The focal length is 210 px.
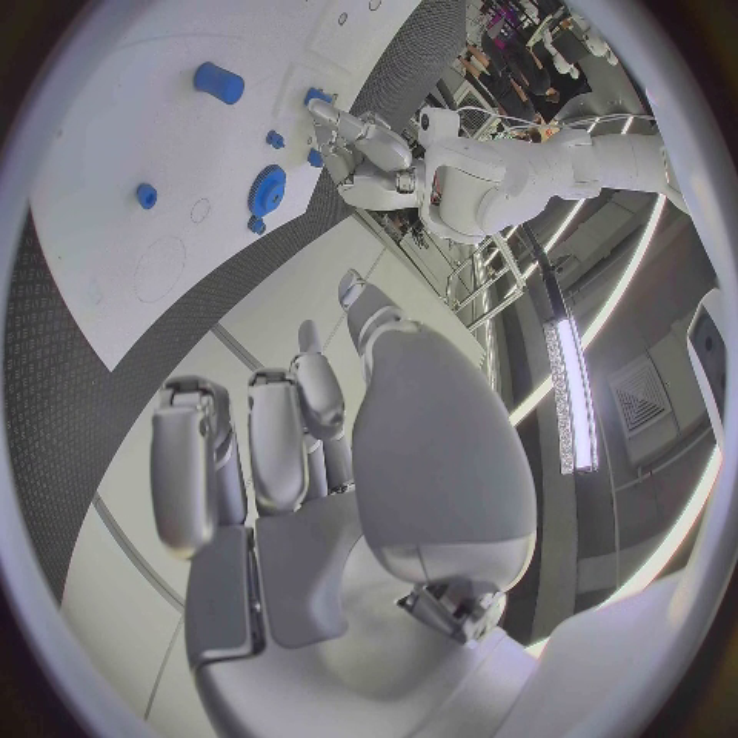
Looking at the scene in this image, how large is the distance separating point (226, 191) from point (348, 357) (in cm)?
108.4

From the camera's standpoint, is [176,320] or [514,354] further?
[514,354]

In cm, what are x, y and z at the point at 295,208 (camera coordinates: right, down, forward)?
(-12.3, -24.3, 33.5)

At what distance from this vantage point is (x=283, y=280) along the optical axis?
3.568ft

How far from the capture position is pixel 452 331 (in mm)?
1265

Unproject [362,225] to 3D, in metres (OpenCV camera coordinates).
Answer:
(0.006, -0.732, 1.198)

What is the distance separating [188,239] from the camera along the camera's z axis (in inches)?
6.12

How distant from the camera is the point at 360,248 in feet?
4.032

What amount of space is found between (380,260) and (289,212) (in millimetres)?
1023

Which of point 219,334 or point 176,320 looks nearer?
point 176,320

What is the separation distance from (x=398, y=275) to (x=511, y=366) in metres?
2.164

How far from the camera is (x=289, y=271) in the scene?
1.093 meters

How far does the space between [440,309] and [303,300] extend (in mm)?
845

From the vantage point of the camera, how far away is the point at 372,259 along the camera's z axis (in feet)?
4.155

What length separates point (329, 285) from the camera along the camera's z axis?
3.885 feet

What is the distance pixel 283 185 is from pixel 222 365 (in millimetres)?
951

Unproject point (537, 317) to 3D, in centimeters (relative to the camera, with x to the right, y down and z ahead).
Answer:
(242.9, -57.1, 221.4)

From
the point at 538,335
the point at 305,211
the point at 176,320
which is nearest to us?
the point at 176,320

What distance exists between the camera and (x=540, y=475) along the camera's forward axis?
1.481 m

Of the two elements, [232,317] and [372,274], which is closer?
[232,317]

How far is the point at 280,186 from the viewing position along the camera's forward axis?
221mm

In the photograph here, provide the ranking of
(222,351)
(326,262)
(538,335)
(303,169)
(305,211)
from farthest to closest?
(538,335), (326,262), (222,351), (305,211), (303,169)

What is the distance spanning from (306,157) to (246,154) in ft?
0.422
